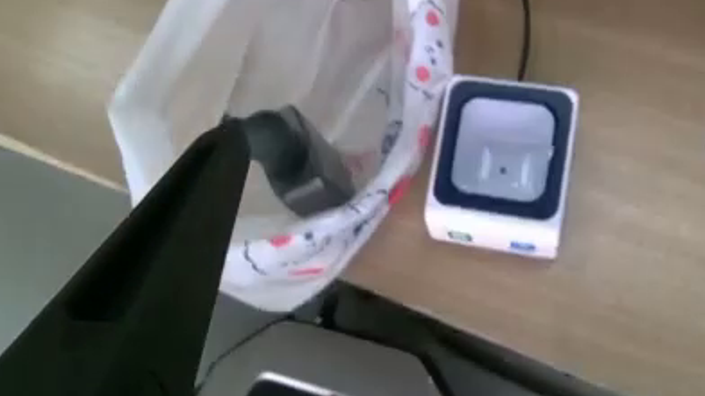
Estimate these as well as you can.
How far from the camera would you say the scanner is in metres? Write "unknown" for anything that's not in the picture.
0.387
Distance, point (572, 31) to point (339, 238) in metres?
0.254
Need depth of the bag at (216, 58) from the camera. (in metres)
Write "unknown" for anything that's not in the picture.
0.505
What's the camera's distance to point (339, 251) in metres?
0.433
